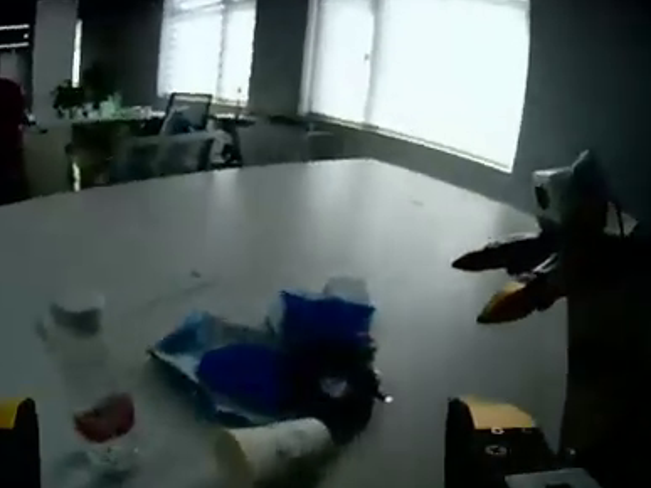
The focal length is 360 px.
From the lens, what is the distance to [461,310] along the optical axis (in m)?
0.605

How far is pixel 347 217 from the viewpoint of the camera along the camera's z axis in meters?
0.931

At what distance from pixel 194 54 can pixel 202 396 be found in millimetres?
4120

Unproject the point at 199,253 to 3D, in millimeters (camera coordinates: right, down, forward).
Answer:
(-238, 18, 646)

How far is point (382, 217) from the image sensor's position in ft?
3.176

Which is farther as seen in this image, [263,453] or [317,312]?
[317,312]

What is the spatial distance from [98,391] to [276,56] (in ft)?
10.417

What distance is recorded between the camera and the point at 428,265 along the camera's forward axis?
0.750 meters

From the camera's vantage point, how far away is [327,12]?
248.7cm

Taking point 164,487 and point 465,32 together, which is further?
point 465,32

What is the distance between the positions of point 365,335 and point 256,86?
3107 mm

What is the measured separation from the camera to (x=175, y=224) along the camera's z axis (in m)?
0.743

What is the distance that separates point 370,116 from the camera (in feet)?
8.343

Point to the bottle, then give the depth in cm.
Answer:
[95, 381], 19.4 cm

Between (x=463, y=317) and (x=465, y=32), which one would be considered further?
(x=465, y=32)

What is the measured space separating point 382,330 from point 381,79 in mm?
2320

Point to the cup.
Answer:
[273, 461]

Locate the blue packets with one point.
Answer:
[276,355]

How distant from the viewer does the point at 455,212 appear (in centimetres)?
111.4

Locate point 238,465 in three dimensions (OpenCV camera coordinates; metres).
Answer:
(-0.060, 0.173, 0.234)
